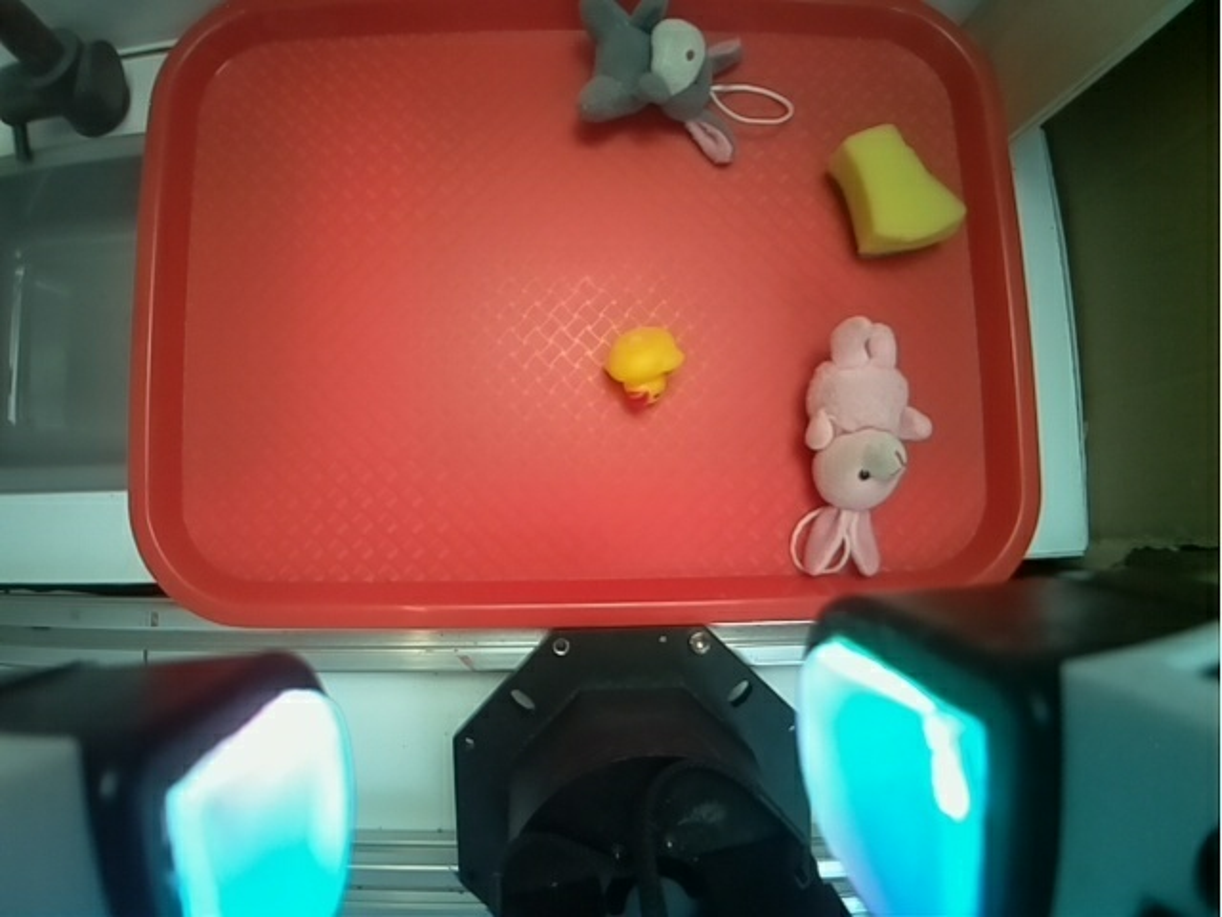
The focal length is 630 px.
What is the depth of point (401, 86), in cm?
29.5
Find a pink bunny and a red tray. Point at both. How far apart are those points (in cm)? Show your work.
Pink bunny: at (858, 436), depth: about 26.1 cm
Red tray: at (384, 583), depth: about 28.4 cm
Offset in the image plane: about 21.5 cm
Depth offset = 28.4 - 26.1 = 2.3 cm
Total distance = sqrt(offset in the image plane^2 + depth offset^2) = sqrt(21.5^2 + 2.3^2) = 21.6 cm
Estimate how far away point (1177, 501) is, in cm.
25.6
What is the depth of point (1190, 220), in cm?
23.9
